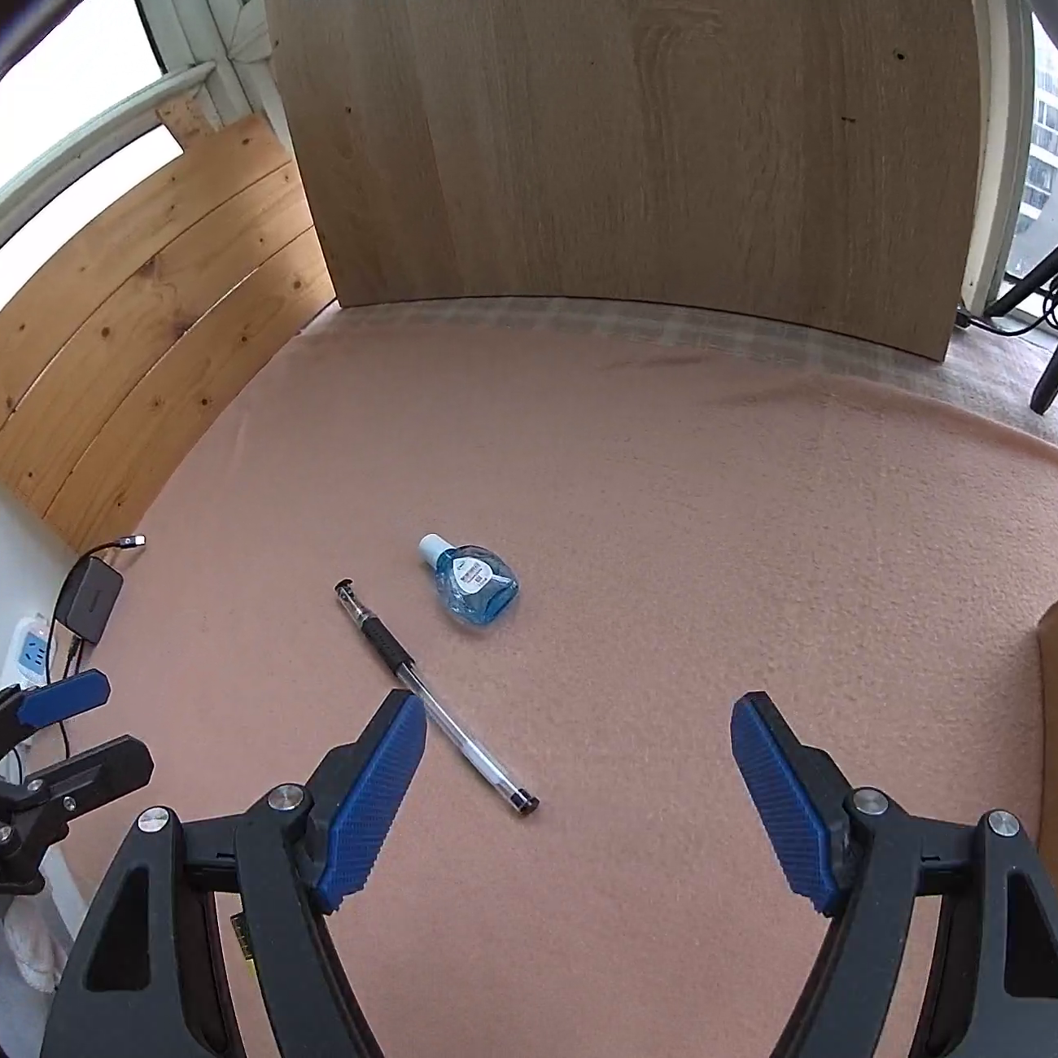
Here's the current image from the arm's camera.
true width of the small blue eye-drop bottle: 2.9 cm.
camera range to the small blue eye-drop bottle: 20.5 cm.
